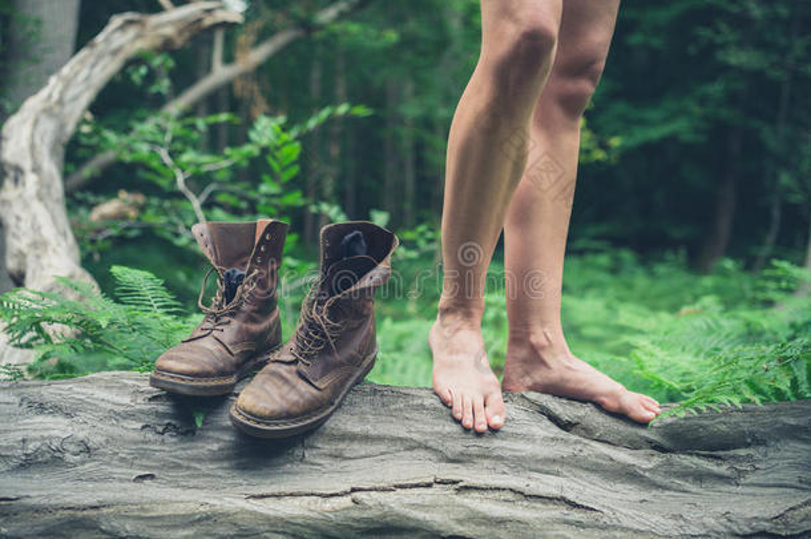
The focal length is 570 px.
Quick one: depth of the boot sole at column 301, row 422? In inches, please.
Maybe 28.6 inches.
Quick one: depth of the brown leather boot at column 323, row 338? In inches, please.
Maybe 30.7 inches.
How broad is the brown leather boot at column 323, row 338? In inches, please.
Just about 4.4 inches.
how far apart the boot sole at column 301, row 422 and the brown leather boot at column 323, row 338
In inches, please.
Estimated: 4.5 inches.
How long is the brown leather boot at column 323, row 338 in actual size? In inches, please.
Best guess, 12.6 inches.
